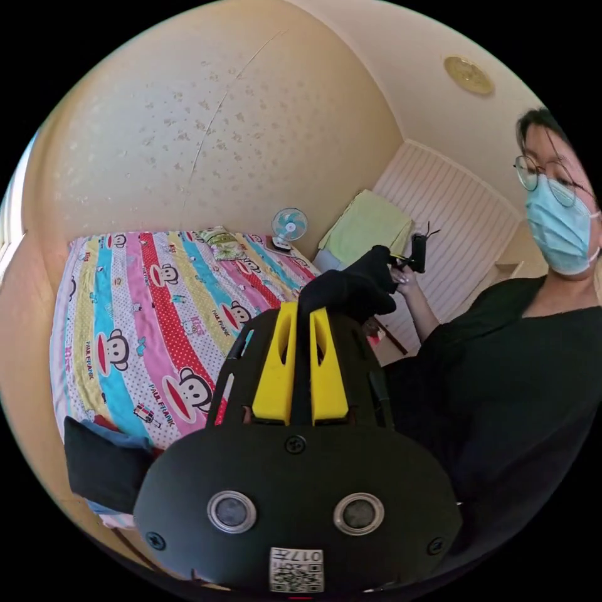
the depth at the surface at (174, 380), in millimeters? 527 millimeters
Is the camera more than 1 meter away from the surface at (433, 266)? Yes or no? yes
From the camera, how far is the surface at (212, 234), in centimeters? 125.1 centimeters
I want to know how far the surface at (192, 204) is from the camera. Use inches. 42.5 inches
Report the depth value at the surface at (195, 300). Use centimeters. 82.8 centimeters
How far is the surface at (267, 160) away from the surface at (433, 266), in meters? 2.336 meters
